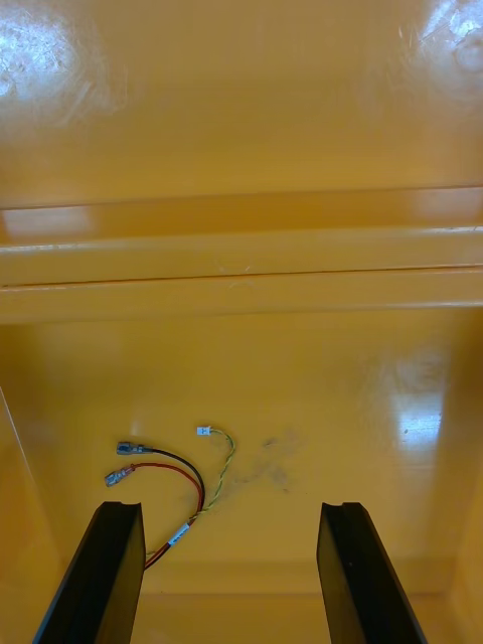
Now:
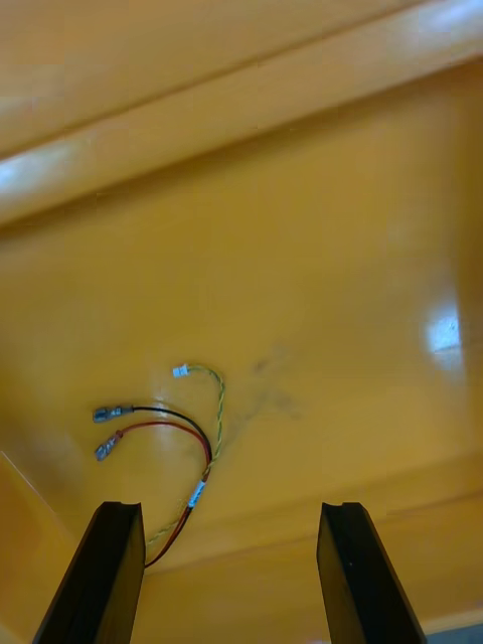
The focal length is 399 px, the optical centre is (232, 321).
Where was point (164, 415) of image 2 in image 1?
[176, 461]
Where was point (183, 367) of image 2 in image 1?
[207, 428]
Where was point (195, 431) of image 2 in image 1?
[197, 481]
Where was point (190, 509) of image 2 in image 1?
[169, 546]
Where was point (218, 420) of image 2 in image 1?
[221, 477]
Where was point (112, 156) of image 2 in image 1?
[235, 300]
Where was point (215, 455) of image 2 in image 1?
[208, 506]
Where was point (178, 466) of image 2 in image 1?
[172, 507]
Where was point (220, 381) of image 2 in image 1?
[233, 447]
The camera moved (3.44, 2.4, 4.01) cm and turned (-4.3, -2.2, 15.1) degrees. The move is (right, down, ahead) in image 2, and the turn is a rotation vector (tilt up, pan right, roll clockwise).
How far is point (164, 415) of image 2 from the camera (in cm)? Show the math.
Match in image 1: (176, 461)
Lens distortion: small
Without the rotation = (176, 461) rotated by (4.3, 2.2, -15.1) degrees = (226, 436)
Disparity in x = 226 - 164 = 62 px
Pixels from centre = 226 - 232 = -6 px
Depth = (focal length * move right - pixels from centre * move ahead) / disparity = (399 * 3.44 - (-6) * 4.01) / 62 = (1372.56 - (-24.06)) / 62 = 1396.62 / 62 = 22.5 cm
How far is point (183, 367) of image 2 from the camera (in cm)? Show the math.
Match in image 1: (207, 428)
Lens distortion: small
Without the rotation = (207, 428) rotated by (4.3, 2.2, -15.1) degrees = (247, 398)
Disparity in x = 247 - 183 = 64 px
Pixels from centre = 247 - 232 = 15 px
Depth = (focal length * move right - pixels from centre * move ahead) / disparity = (399 * 3.44 - 15 * 4.01) / 64 = (1372.56 - 60.15) / 64 = 1312.41 / 64 = 20.5 cm
